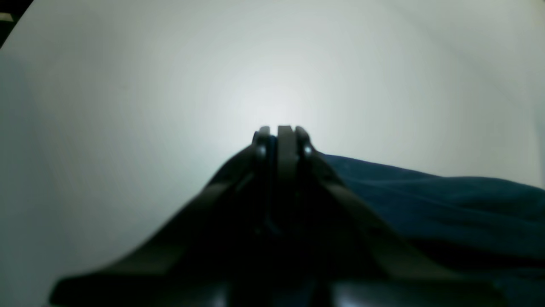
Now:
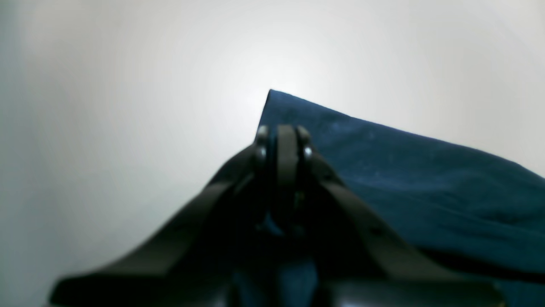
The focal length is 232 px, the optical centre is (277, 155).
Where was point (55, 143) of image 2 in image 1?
[71, 190]
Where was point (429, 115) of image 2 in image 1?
[396, 147]
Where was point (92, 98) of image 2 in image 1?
[103, 149]
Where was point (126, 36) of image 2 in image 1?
[131, 94]
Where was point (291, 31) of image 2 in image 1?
[272, 81]
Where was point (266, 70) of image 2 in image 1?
[251, 116]
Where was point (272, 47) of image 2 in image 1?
[255, 96]
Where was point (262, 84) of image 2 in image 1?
[247, 129]
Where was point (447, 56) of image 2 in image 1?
[410, 94]
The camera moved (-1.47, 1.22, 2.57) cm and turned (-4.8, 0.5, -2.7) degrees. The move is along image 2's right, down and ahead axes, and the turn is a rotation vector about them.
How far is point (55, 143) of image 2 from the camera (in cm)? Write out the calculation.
Match in image 1: (71, 190)
Lens distortion: small
Corrected for the turn = (71, 190) rotated by (4.8, -0.5, 2.7) degrees = (68, 161)
Shift in y = 161 - 143 = 18 px
Pixels from centre = 161 - 155 = 6 px
Depth = (focal length × move down - pixels from centre × move ahead) / shift = (232 × 1.22 - 6 × 2.57) / 18 = (283.04 - 15.42) / 18 = 267.62 / 18 = 14.9 cm
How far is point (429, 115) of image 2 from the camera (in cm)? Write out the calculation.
Match in image 1: (396, 147)
Lens distortion: small
Corrected for the turn = (396, 147) rotated by (4.8, -0.5, 2.7) degrees = (395, 133)
Shift in x = 395 - 429 = -34 px
Pixels from centre = 395 - 277 = 118 px
Depth = (focal length × move right - pixels from centre × move ahead) / shift = (232 × (-1.47) - 118 × 2.57) / (-34) = (-341.04 - 303.26) / (-34) = -644.3 / (-34) = 18.9 cm
